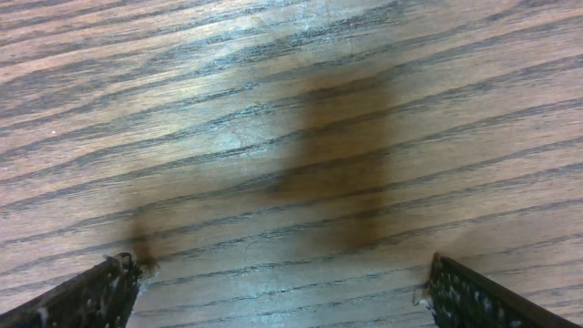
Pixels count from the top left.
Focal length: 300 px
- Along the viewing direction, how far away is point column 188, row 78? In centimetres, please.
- 8.8cm
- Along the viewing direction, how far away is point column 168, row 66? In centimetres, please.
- 8.7cm
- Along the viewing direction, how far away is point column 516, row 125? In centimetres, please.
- 8.7cm
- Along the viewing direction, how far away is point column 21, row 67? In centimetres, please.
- 8.9cm
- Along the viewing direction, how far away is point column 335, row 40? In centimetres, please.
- 8.4cm
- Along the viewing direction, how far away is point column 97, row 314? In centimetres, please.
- 7.4cm
